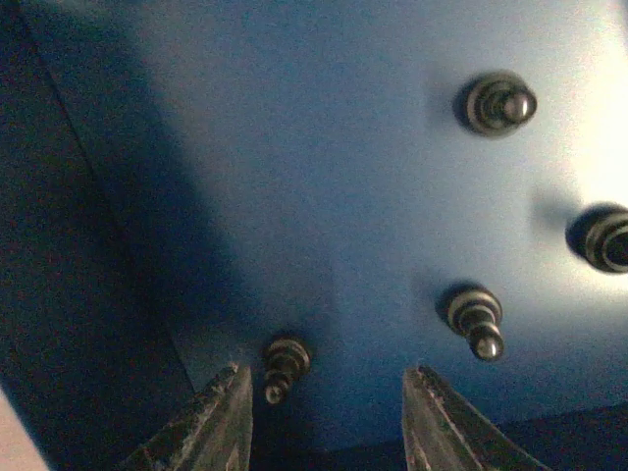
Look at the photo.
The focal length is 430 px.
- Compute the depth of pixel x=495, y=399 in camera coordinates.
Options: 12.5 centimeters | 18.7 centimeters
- 12.5 centimeters
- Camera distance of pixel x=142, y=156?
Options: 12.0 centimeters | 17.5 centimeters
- 12.0 centimeters
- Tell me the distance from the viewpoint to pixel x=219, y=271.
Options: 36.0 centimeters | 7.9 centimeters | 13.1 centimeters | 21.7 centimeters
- 13.1 centimeters
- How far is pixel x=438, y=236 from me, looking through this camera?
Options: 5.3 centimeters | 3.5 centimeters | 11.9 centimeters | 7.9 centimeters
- 11.9 centimeters
